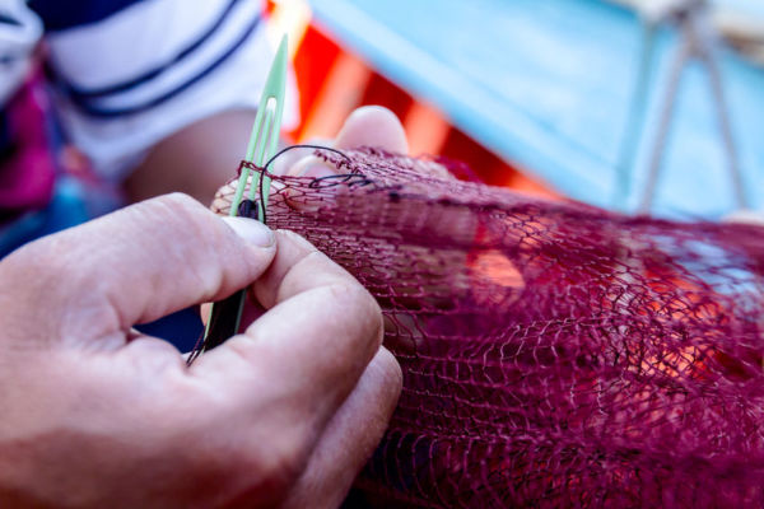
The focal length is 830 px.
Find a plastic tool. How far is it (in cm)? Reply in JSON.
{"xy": [257, 158], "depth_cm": 28.2}
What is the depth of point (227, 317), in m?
0.27
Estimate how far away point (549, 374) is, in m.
0.29
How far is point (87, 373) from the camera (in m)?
0.21
